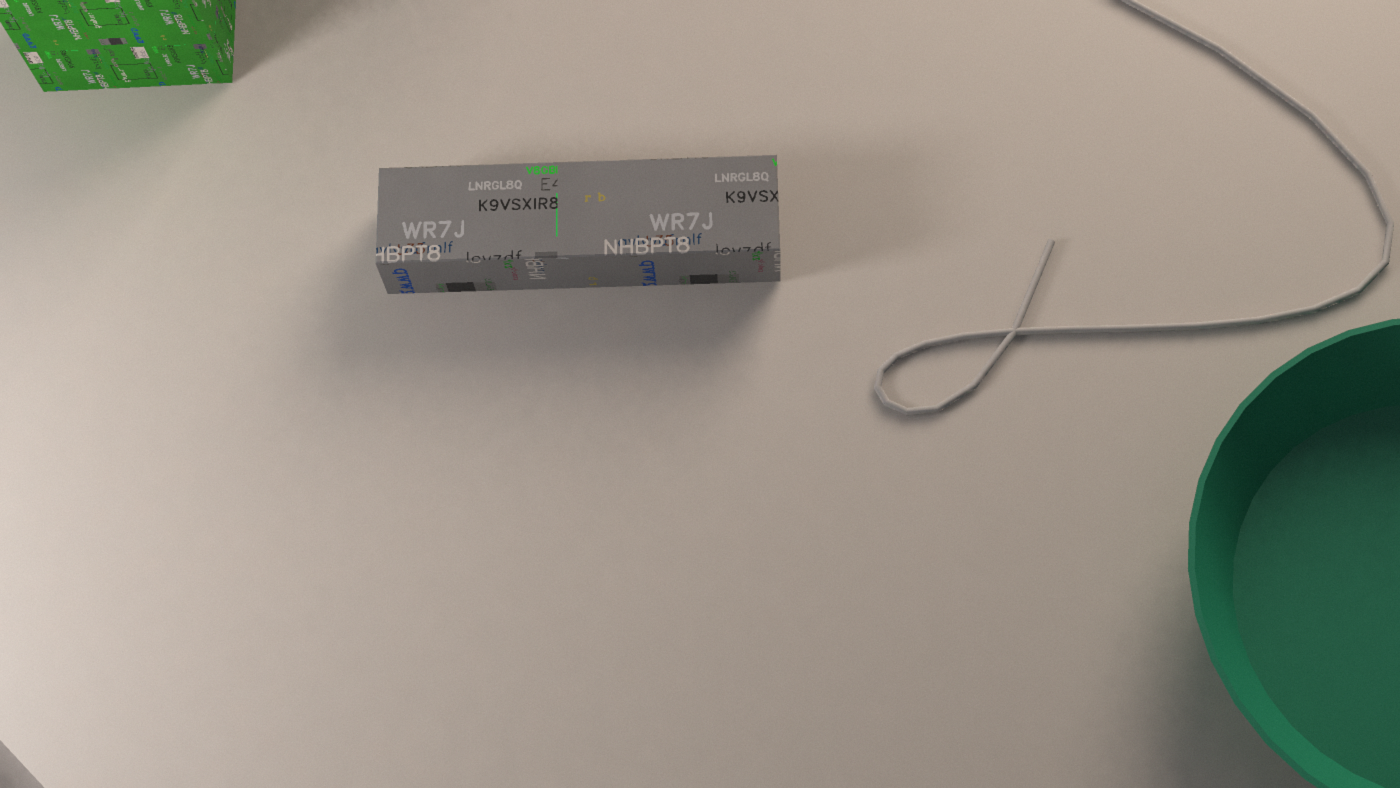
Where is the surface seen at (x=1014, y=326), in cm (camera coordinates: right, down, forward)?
(14.9, -3.2, 107.4)

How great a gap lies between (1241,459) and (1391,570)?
8.5cm

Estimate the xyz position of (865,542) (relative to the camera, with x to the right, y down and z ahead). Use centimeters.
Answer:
(7.6, 6.8, 104.2)

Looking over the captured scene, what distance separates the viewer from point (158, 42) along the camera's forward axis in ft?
3.613

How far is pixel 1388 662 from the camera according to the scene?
100.9 centimetres

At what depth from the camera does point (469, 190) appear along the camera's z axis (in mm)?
1073

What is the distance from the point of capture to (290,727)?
40.12 inches

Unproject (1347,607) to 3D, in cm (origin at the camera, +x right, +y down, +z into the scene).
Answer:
(29.1, 9.6, 101.8)

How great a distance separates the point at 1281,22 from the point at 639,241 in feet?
1.139

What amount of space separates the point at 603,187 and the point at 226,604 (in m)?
0.262

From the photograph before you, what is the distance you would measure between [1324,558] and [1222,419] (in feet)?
0.262

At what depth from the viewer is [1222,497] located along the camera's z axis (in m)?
1.015

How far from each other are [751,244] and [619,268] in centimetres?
6.5

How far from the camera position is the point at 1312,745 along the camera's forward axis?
99.5 centimetres

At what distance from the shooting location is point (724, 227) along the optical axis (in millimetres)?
1062

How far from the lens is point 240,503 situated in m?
1.059

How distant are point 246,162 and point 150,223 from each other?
0.183 feet

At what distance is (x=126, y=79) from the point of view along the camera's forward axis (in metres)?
1.133
